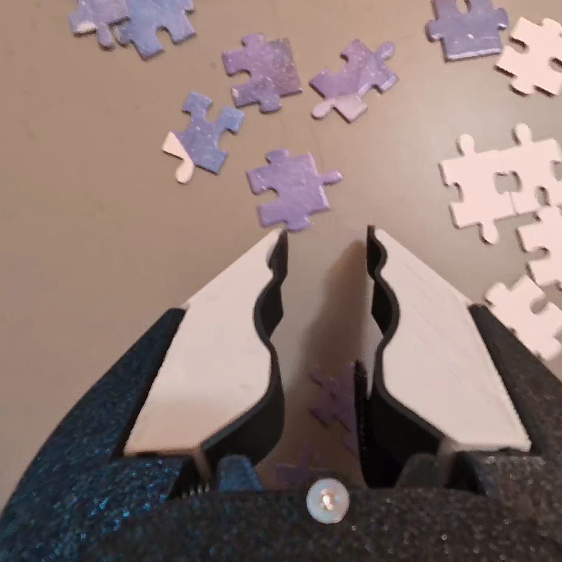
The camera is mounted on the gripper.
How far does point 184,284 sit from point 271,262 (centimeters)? Around 6.6 cm.
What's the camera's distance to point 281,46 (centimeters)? About 16.6 cm from the camera.
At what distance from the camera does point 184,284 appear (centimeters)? Close to 16.7 cm.
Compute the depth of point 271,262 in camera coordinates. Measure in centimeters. I'd say 11.5 cm.
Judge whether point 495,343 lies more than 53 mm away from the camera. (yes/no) yes
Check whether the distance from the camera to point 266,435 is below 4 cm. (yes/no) no
